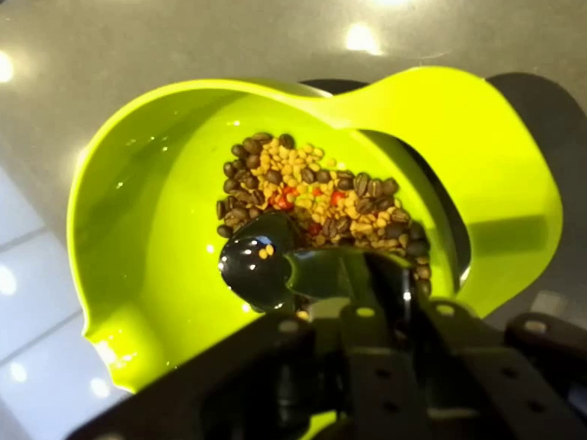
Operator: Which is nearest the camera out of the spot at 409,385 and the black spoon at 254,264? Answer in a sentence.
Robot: Comparing the spot at 409,385 and the black spoon at 254,264, the smaller distance from the camera belongs to the spot at 409,385.
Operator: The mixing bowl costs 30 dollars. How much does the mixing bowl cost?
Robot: The mixing bowl costs 30 dollars.
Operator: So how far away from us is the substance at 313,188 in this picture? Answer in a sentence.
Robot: In camera coordinates, the substance at 313,188 has a depth of 290 mm.
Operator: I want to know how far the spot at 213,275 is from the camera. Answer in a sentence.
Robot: The camera is separated from the spot at 213,275 by 334 mm.
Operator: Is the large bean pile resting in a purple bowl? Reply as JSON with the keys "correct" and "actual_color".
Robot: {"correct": false, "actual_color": "bright green"}
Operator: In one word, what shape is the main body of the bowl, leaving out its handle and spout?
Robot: Round
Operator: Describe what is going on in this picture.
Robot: A gripper holds a dark spoon inside a bright green bowl with a handle and a pouring spout. The bowl holds dark brown beans mixed with small yellow grains and some red pieces. It sits on a shiny grey surface that reflects the lights above.
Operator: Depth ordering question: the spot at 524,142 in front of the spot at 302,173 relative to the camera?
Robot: yep
